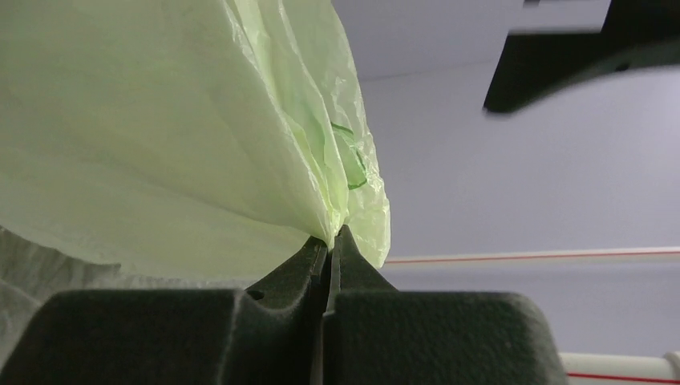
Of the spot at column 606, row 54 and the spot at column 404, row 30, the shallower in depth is the spot at column 606, row 54.
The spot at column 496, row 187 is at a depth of 724 millimetres.
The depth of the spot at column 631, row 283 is 574 millimetres.
